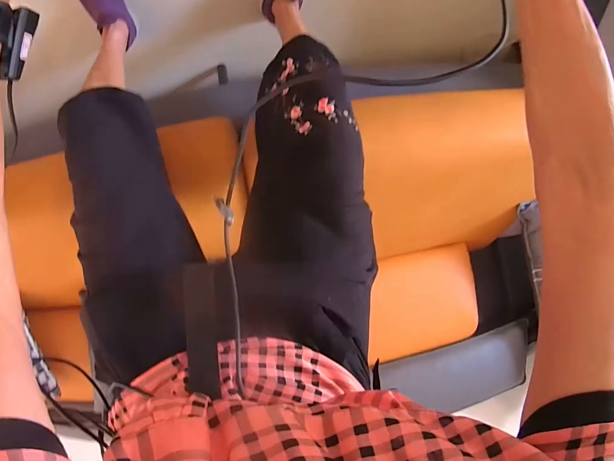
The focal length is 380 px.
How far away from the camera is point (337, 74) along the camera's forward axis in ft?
1.97

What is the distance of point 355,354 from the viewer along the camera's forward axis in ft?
1.46

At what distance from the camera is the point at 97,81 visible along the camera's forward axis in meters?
0.55

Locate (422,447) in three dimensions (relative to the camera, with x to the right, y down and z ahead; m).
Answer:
(0.068, 0.121, 0.179)

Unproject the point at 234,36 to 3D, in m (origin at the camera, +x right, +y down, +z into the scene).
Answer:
(-0.185, -0.524, 0.908)

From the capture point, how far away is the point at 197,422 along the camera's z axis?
0.20 m

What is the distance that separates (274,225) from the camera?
0.47m

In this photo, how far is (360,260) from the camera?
49.4 centimetres

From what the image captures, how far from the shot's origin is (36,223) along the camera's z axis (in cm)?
94.4

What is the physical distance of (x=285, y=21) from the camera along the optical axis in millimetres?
690

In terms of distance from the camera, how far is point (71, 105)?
0.48 metres
